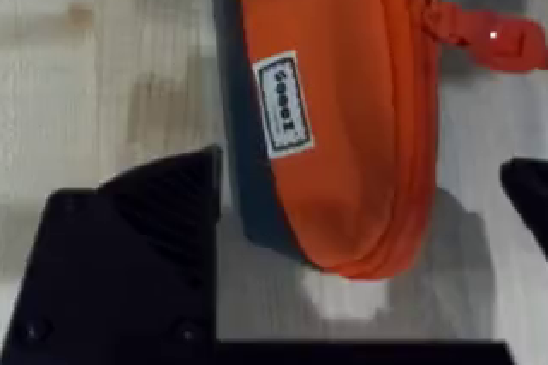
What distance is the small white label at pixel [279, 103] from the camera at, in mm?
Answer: 227 millimeters
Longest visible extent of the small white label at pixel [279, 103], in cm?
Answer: 3.6 centimeters
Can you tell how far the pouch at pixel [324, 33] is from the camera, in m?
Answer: 0.208 meters
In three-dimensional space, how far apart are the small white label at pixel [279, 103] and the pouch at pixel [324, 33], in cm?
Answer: 3.2 centimeters
